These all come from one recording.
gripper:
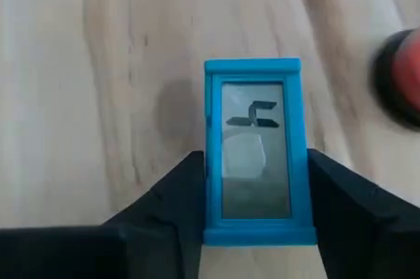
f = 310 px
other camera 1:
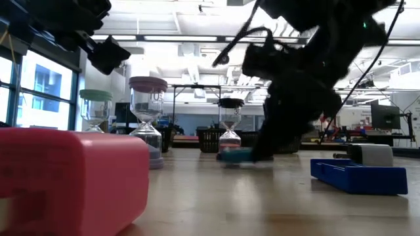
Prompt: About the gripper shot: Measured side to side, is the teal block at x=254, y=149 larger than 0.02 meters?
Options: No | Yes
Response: Yes

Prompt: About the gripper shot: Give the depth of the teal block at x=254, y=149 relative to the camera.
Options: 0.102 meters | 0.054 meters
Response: 0.102 meters

